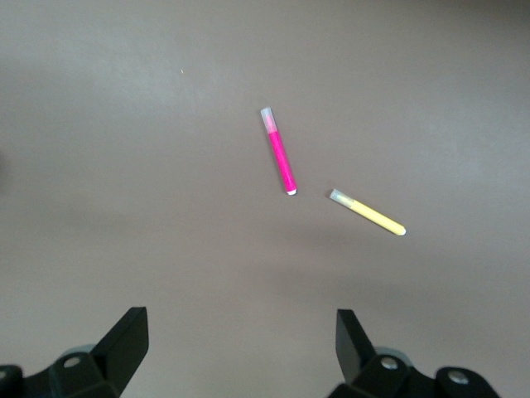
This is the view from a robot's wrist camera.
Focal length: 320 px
Cam view up-or-down from the tool axis for the magenta pen at (279, 152) ... Up
planar TCP move to the yellow pen at (368, 213) ... 17cm to the right, 0cm up
fingertip plane to the yellow pen at (368, 213) ... 34cm
the magenta pen at (279, 152) L/R of the gripper ... Right
the magenta pen at (279, 152) z-depth ... 47cm
